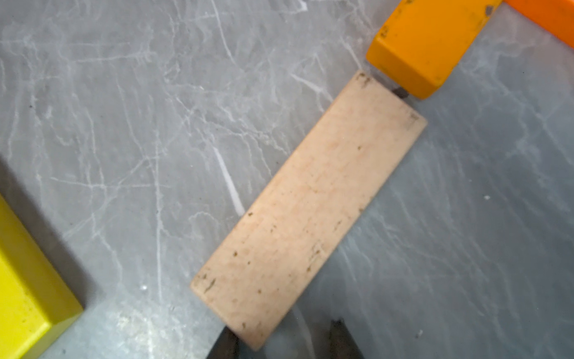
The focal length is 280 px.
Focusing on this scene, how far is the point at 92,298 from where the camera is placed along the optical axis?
4.07 inches

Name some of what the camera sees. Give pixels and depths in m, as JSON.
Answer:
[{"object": "tan plank", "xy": [309, 213], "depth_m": 0.093}, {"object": "amber plank", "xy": [450, 11], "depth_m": 0.103}]

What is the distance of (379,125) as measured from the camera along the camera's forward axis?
0.317ft

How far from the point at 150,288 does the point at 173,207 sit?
29 millimetres

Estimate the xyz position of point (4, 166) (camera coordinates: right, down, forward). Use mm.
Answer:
(-114, -5, 111)

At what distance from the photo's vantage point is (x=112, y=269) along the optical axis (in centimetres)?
10.5

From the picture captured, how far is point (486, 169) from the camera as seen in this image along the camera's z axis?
0.354ft

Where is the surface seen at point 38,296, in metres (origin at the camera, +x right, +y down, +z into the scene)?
(-0.083, 0.036, 0.091)

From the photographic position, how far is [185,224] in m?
0.107

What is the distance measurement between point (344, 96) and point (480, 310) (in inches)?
3.43

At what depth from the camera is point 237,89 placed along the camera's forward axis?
0.114 meters

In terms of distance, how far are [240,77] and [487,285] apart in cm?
12.0

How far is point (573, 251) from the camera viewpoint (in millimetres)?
103

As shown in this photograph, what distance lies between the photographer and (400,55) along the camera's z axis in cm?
10.0

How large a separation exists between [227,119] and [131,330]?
0.082 metres
